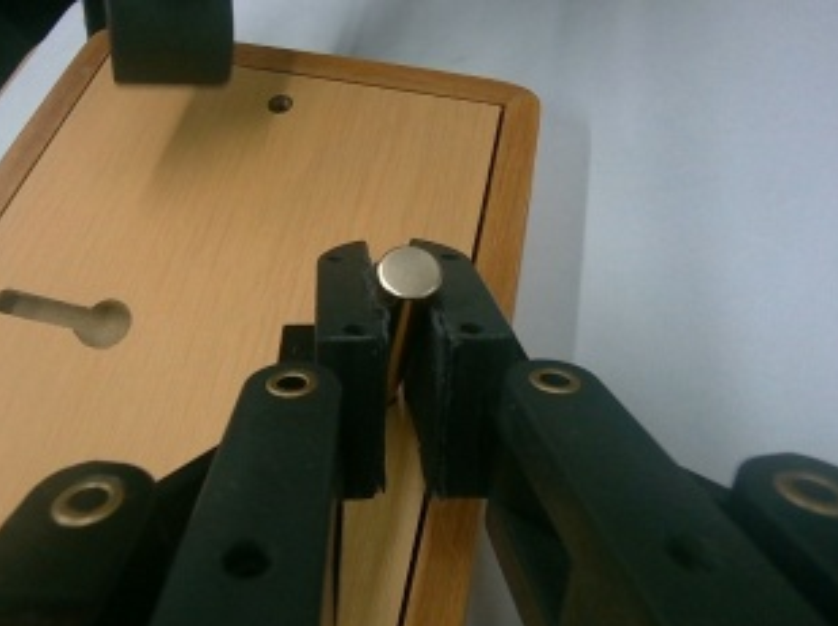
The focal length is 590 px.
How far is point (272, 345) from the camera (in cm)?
12.0
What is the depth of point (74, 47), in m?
0.413
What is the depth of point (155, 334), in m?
0.121
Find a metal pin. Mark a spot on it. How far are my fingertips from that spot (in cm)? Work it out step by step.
Where the fingertips would meet: pixel (378, 299), depth ≈ 10.8 cm
Metal pin: pixel (408, 272), depth ≈ 9.5 cm
Ahead = object depth - fingertip depth = 9.5 - 10.8 = -1.3 cm
Right of the fingertips ≈ 0.4 cm
Down from the fingertips ≈ -0.4 cm
Distance = √(ahead² + right² + down²) = √((-1.3)² + 0.4² + (-0.4)²) = 1.4 cm
